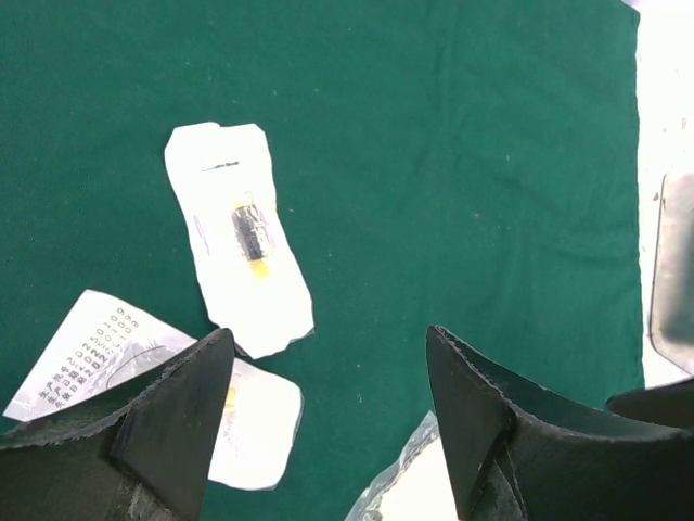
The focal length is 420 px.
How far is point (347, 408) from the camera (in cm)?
23.2
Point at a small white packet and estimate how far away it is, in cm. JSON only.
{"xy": [256, 295], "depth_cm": 20.8}
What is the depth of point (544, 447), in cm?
6.3
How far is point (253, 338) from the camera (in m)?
0.205
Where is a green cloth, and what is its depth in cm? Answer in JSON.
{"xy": [451, 138], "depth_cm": 29.7}
